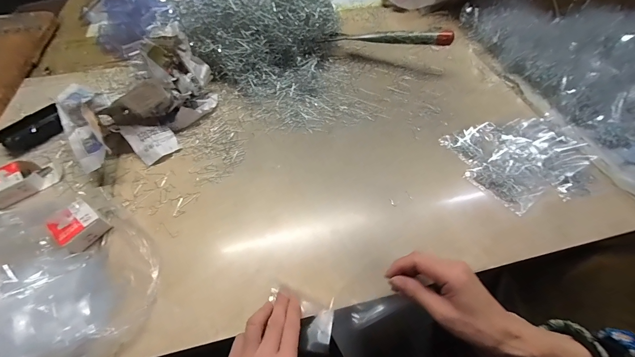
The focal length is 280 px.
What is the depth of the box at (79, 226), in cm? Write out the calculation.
Endpoints: (57, 244), (96, 211)
Physical span ≈ 7.0 cm
Span in the image = sqrt((96 - 57)^2 + (244 - 211)^2) = 51 px
Depth = focal length * physical span / span in the image = 280 * 7.0 / 51 = 38.4 cm
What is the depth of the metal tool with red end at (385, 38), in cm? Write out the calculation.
Endpoints: (324, 38), (454, 37)
Physical span ≈ 27.1 cm
Span in the image = sqrt((454 - 324)^2 + (38 - 37)^2) = 130 px
Depth = focal length * physical span / span in the image = 280 * 27.1 / 130 = 58.4 cm
